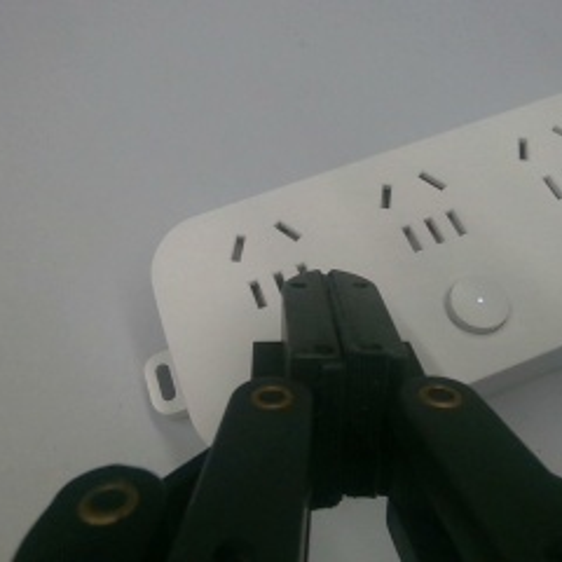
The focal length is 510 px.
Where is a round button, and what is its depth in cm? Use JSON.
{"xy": [476, 303], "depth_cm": 12.2}
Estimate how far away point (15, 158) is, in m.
0.191
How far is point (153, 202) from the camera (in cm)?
17.9
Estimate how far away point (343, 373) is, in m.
0.074
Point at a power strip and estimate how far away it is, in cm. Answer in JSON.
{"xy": [546, 228], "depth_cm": 13.1}
